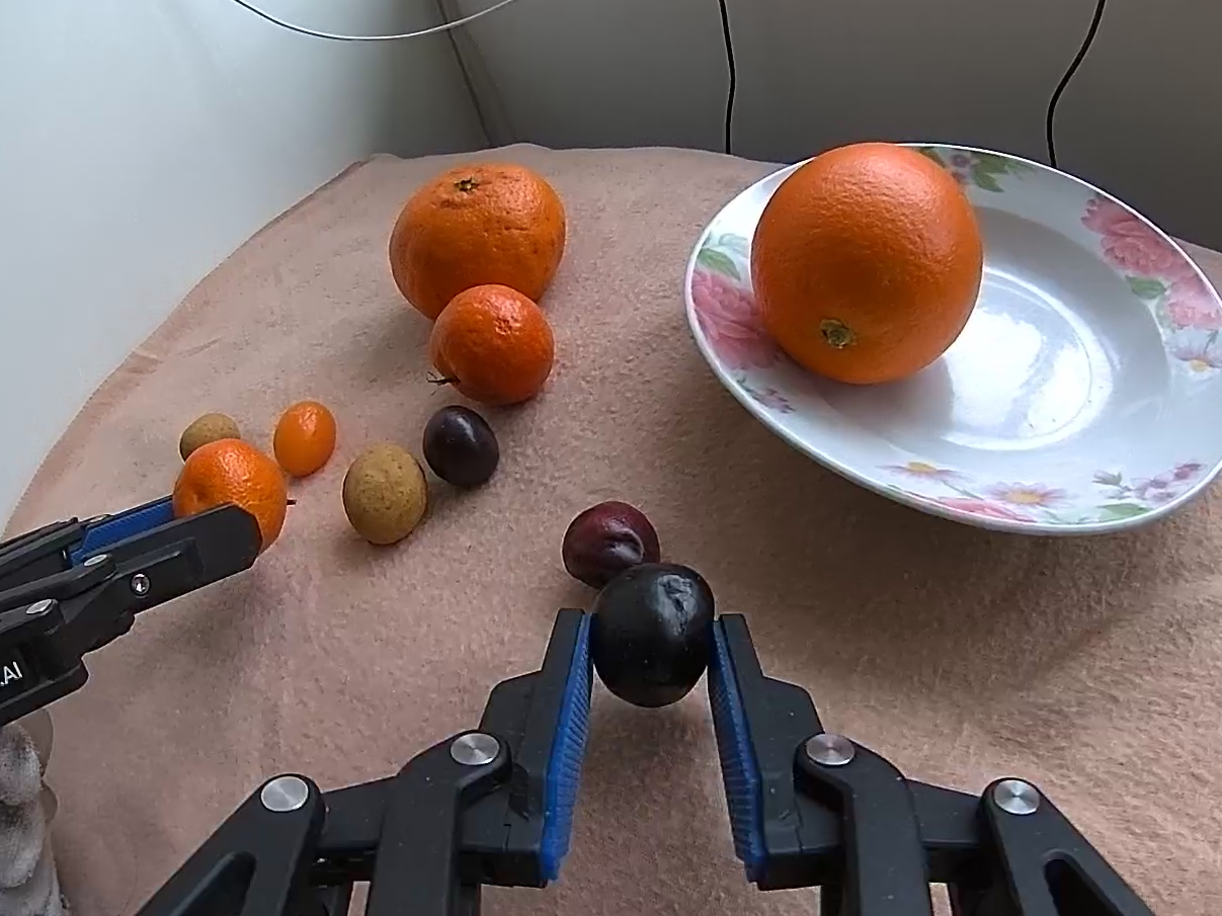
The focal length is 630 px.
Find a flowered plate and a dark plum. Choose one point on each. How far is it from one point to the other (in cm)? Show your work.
Flowered plate: pixel (1085, 402), depth ~ 15.1 cm
Dark plum: pixel (652, 612), depth ~ 10.9 cm
Gap across the image ~ 13.8 cm
Depth gap = 15.1 - 10.9 = 4.2 cm
Total distance = sqrt(gap across the image**2 + depth gap**2) = sqrt(13.8**2 + 4.2**2) = 14.4 cm
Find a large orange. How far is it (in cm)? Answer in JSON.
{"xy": [867, 247], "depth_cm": 13.2}
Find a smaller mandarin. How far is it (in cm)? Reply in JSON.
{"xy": [304, 434], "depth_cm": 20.2}
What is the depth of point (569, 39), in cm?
40.4
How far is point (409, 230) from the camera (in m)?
0.21
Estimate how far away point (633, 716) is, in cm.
13.0
